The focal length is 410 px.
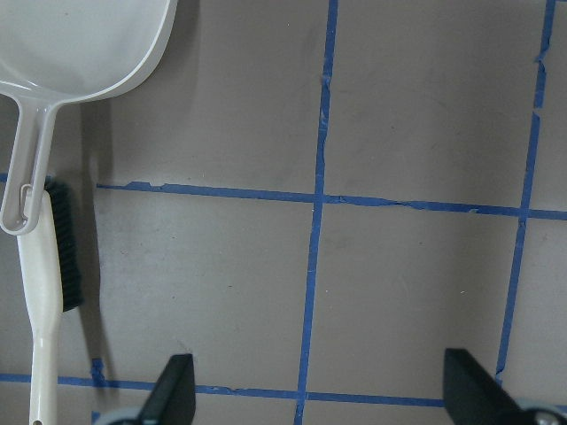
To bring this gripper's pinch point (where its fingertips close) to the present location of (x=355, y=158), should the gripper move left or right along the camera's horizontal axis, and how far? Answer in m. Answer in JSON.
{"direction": "right", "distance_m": 0.067}

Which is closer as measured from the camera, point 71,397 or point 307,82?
point 307,82

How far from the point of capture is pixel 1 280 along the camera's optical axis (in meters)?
0.473

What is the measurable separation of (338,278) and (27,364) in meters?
0.383

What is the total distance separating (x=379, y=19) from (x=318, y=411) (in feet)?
1.499

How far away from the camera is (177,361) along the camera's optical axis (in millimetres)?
140

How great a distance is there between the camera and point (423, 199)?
0.467 m

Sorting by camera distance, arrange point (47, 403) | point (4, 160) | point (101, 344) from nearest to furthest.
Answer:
point (47, 403), point (4, 160), point (101, 344)

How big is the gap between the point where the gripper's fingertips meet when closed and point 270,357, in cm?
35.1

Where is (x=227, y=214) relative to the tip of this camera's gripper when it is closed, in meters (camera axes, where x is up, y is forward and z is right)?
(0.055, 0.307, -0.078)

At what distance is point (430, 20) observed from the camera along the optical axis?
1.442ft

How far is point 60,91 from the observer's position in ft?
1.452

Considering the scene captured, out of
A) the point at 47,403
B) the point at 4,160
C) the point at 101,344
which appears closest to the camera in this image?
the point at 47,403

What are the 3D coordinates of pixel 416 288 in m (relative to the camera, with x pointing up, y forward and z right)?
(-0.088, 0.481, 0.153)

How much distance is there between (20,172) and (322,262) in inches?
12.51

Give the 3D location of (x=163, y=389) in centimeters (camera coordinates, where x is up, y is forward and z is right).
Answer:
(-5.2, 12.1, -3.6)

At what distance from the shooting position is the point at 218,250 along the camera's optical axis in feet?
1.549

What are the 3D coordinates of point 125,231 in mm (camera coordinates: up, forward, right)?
(-21, 467, -181)

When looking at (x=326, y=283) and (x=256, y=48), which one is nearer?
(x=256, y=48)

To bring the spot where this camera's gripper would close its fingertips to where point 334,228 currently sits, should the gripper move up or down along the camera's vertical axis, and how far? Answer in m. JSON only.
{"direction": "up", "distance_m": 0.039}

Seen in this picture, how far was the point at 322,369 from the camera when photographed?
493 millimetres

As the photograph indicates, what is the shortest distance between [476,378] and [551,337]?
0.464 metres

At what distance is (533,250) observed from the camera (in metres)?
0.476

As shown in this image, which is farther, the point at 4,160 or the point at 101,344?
the point at 101,344

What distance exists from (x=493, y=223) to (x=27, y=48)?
0.548m

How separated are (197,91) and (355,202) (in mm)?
213

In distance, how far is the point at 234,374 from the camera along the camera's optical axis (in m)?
0.493
